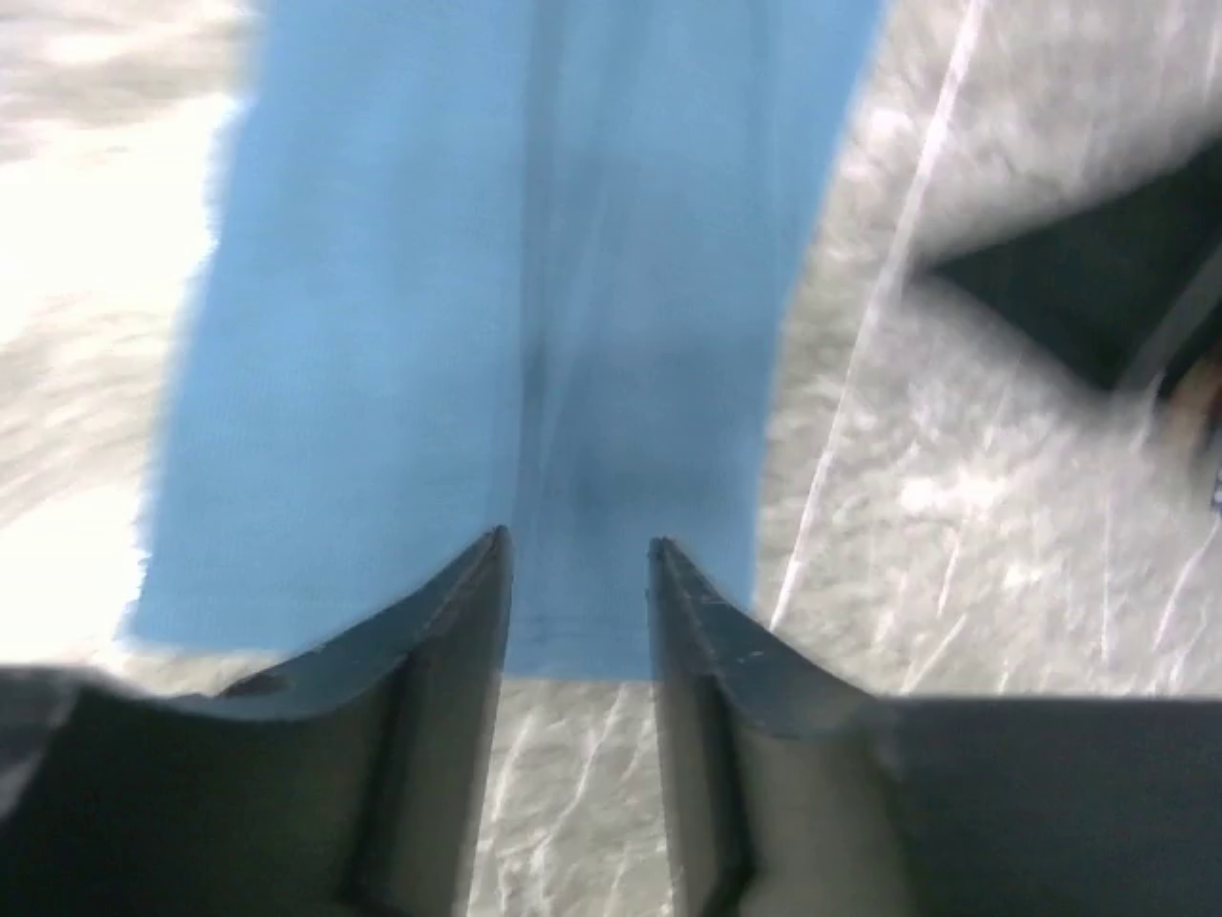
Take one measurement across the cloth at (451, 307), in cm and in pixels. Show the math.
True size ≈ 17.7 cm
Endpoints: (214, 254), (771, 379)
Size in the image = √((771 - 214)² + (379 - 254)²) = 571 px
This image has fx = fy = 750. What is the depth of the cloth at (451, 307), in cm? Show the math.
Distance = focal length × true size / size in the image = 750 × 17.7 / 571 = 23.2 cm
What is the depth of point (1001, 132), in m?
0.278
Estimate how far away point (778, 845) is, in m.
0.054
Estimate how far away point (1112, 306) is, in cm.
17.7
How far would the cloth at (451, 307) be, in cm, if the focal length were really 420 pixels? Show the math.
Distance = focal length × true size / size in the image = 420 × 17.7 / 571 = 13.0 cm
